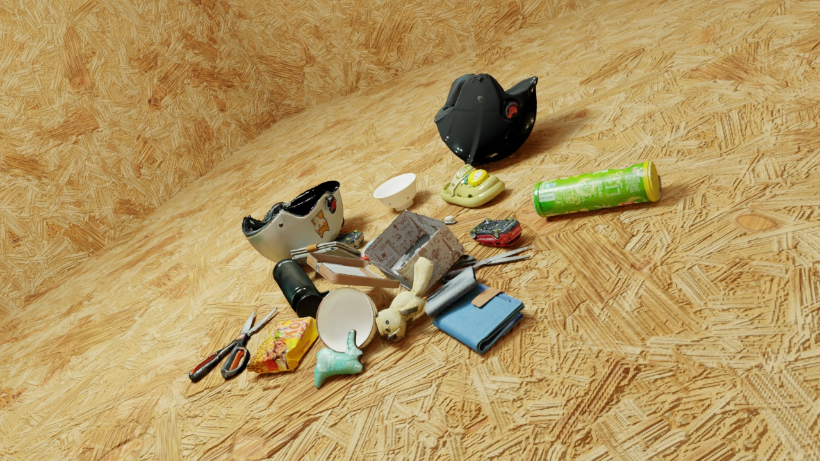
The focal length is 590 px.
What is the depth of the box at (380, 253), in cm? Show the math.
Edges: (328, 280), (447, 226)
Real size across the view ~ 24.9 cm
Apparent size = sqrt((447 - 328)**2 + (280 - 226)**2) = 131 px
Depth = focal length * real size / apparent size = 590 * 24.9 / 131 = 112.1 cm
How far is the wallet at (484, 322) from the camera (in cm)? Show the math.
Edges: (433, 322), (524, 306)
Real size across the view ~ 14.5 cm
Apparent size = sqrt((524 - 433)**2 + (322 - 306)**2) = 92 px
Depth = focal length * real size / apparent size = 590 * 14.5 / 92 = 93.0 cm
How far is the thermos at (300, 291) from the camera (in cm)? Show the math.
Edges: (273, 268), (317, 308)
Real size across the view ~ 13.0 cm
Apparent size = sqrt((317 - 273)**2 + (308 - 268)**2) = 59 px
Depth = focal length * real size / apparent size = 590 * 13.0 / 59 = 130.0 cm
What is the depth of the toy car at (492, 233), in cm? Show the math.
Edges: (469, 233), (522, 229)
Real size across the view ~ 10.0 cm
Apparent size = sqrt((522 - 469)**2 + (233 - 229)**2) = 53 px
Depth = focal length * real size / apparent size = 590 * 10.0 / 53 = 111.3 cm
